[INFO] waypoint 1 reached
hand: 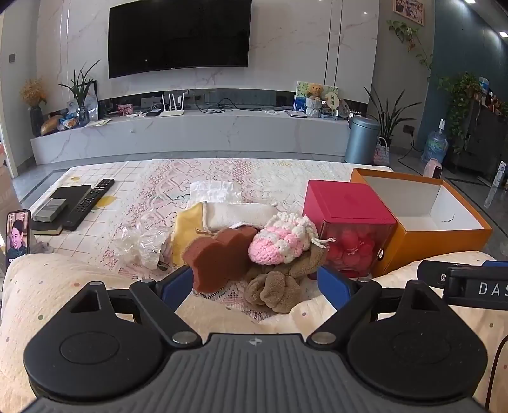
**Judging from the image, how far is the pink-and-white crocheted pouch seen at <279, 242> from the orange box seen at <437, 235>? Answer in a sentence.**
It comes to 26.0 cm.

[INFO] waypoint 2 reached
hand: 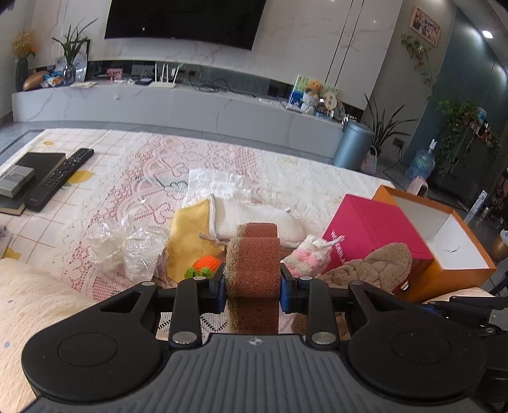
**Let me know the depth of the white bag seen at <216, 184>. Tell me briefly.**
Estimated at 40.4 cm.

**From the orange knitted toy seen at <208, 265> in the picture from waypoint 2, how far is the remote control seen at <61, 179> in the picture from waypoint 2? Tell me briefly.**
Estimated: 34.2 cm.

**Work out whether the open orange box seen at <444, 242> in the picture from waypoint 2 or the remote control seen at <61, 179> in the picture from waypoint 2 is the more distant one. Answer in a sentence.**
I'd go with the open orange box.

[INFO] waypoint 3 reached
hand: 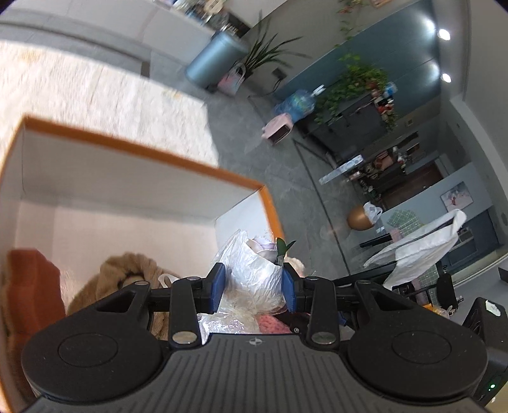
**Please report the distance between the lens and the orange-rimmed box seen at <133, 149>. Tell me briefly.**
Roughly 16.9 cm.

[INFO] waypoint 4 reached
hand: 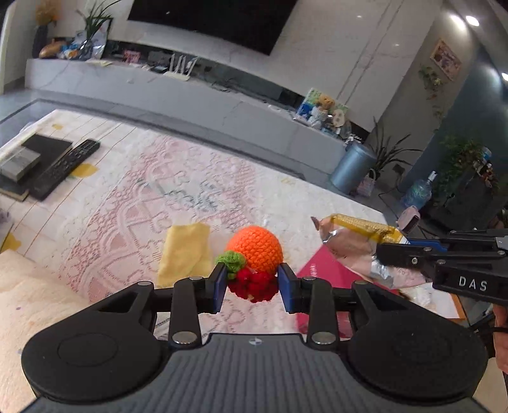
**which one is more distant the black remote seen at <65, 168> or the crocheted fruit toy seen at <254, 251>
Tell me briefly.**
Farther: the black remote

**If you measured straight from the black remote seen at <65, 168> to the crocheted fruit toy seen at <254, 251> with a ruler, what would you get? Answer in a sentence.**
I get 43.7 cm.

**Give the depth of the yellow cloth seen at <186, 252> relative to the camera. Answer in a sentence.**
The camera is 33.2 cm from the yellow cloth seen at <186, 252>.

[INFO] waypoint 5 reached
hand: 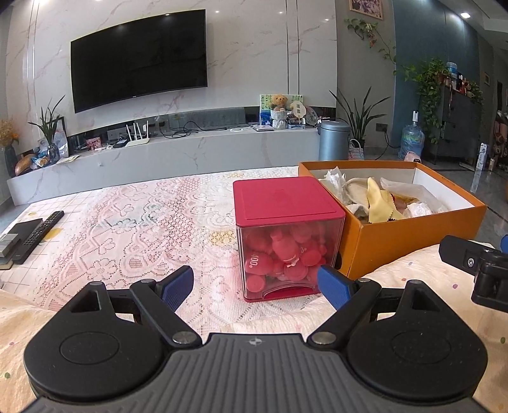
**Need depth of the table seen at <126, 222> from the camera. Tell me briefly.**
45.6 cm, roughly.

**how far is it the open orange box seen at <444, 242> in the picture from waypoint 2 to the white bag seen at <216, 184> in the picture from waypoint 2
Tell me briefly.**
Estimated: 58.1 cm.

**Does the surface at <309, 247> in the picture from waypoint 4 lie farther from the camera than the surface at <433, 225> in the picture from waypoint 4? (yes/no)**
No.

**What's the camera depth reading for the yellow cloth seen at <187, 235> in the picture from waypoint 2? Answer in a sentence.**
Its depth is about 30.4 cm.

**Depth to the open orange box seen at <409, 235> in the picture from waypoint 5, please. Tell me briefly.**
24.3 cm from the camera.

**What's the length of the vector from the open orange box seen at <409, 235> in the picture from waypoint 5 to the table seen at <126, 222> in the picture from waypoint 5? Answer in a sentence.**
It's about 50.9 cm.

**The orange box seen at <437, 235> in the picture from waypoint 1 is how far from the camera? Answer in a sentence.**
The depth is 29.5 cm.

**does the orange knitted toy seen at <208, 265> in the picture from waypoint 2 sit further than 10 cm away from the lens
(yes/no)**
Yes.

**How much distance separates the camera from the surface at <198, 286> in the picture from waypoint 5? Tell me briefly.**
Around 30.9 cm.

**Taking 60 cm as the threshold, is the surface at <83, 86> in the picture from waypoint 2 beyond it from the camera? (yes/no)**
Yes.

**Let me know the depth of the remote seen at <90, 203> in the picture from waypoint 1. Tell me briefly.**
Roughly 47.4 cm from the viewpoint.

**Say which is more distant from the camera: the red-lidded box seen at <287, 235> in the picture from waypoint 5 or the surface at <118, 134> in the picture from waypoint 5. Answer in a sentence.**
It would be the surface at <118, 134> in the picture from waypoint 5.

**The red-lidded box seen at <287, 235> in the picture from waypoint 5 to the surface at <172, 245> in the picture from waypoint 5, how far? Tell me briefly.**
Looks like 22.9 cm.

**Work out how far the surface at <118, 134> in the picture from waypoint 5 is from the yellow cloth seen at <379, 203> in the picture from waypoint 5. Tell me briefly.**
Somewhere around 206.3 cm.

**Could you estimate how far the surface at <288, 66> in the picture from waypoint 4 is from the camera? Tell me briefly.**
Close to 162.5 cm.

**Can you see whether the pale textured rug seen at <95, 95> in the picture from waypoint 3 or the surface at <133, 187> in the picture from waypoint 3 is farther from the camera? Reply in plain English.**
The pale textured rug seen at <95, 95> in the picture from waypoint 3, by depth.

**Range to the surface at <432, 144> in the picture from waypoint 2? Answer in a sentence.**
The surface at <432, 144> in the picture from waypoint 2 sits about 202.0 cm away.

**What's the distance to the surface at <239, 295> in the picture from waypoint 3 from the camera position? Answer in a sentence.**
I'd estimate 13.8 cm.

